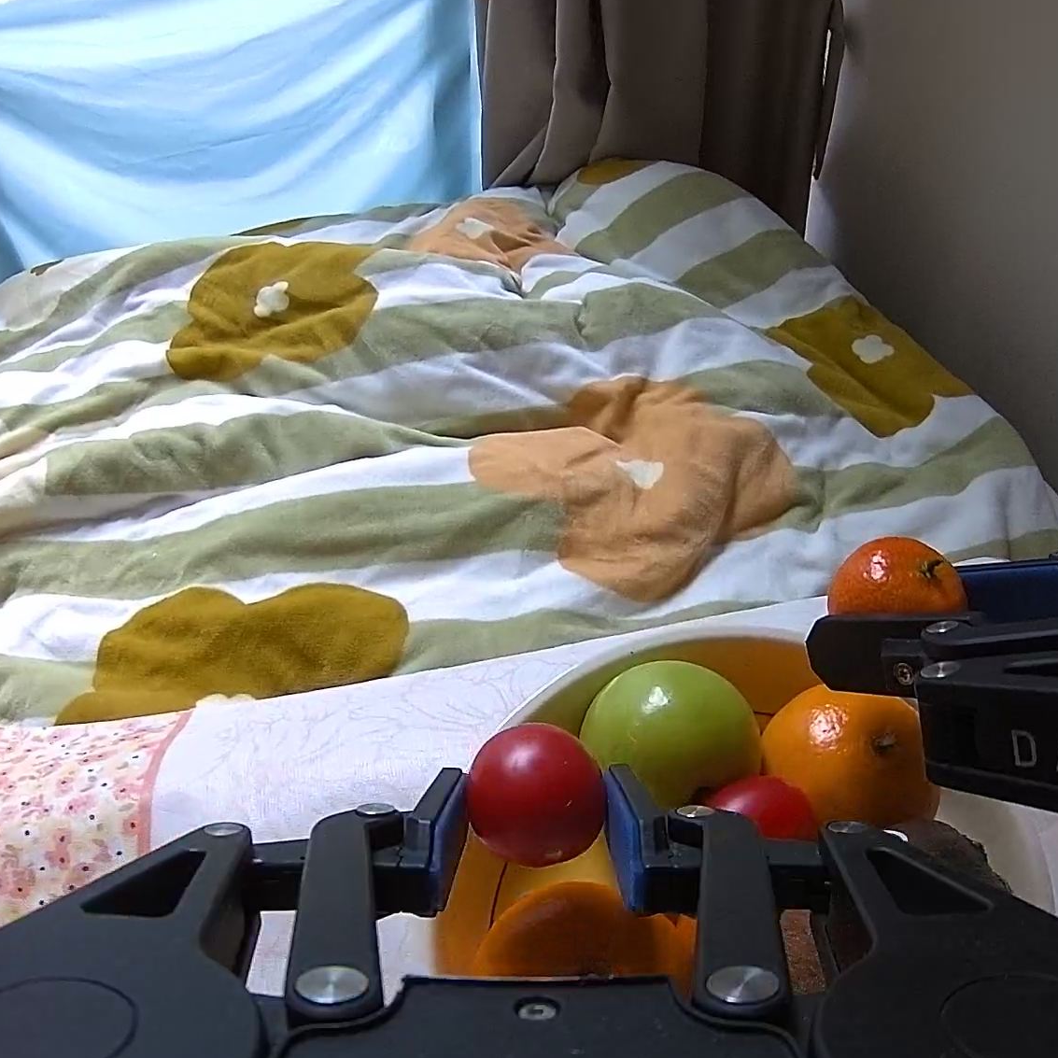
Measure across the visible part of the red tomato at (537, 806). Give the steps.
Physical size ≈ 3.0 cm
Edge pixels: (516, 727), (553, 863)
Size in pixels = √((553 - 516)² + (863 - 727)²) = 141 px
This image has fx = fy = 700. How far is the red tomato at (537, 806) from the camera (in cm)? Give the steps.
Distance = focal length · physical size / size in pixels = 700 · 3.0 / 141 = 14.9 cm
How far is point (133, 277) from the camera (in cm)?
73.3
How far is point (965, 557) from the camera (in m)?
0.507
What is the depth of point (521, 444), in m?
0.585
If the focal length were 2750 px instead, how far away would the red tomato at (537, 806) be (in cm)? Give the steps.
Distance = focal length · physical size / size in pixels = 2750 · 3.0 / 141 = 58.5 cm
